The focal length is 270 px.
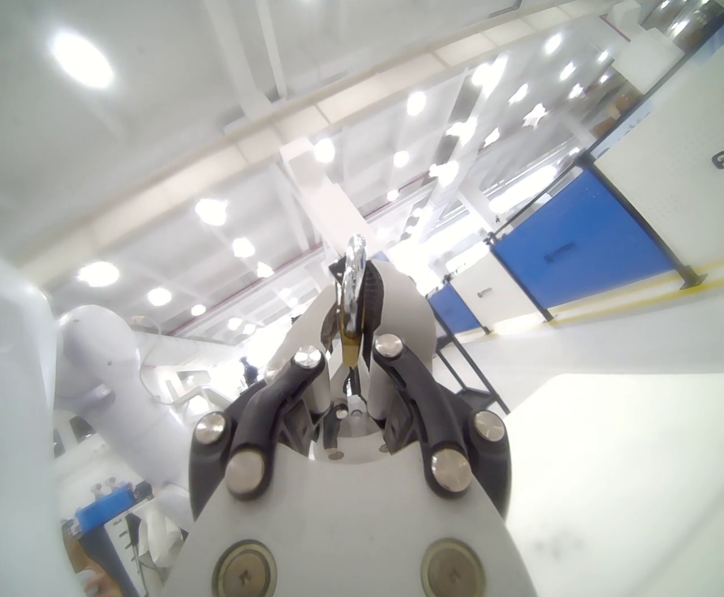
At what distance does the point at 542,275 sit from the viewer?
2774 millimetres

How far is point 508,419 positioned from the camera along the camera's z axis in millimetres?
595

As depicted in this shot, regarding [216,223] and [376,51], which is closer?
[376,51]

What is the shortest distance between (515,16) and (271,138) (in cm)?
314.4

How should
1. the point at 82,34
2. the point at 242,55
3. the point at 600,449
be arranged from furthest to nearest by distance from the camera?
the point at 242,55 → the point at 82,34 → the point at 600,449

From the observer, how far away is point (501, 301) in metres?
3.418

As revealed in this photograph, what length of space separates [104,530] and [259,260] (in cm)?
362.0

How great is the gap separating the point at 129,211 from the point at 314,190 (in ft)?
5.365

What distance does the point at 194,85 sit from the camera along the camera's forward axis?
2.032m

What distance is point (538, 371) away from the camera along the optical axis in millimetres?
2169

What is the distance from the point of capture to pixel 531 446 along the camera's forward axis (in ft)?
1.518

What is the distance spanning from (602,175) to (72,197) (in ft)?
13.440

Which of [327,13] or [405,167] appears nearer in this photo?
[327,13]

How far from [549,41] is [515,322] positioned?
3.565m

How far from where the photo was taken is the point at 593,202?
195.3 cm

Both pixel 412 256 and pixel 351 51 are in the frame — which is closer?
pixel 351 51

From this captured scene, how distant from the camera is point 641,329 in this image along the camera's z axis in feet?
5.293

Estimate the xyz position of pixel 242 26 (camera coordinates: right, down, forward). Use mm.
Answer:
(-828, -1892, 1876)

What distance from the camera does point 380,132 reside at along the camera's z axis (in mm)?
3296

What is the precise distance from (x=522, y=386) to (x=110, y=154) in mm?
3802

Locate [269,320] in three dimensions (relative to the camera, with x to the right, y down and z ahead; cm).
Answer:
(-194.6, 79.9, 608.2)

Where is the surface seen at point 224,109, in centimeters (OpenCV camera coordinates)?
(-114.8, -152.9, 231.7)

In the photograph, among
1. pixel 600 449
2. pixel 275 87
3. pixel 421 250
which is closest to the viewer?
pixel 600 449
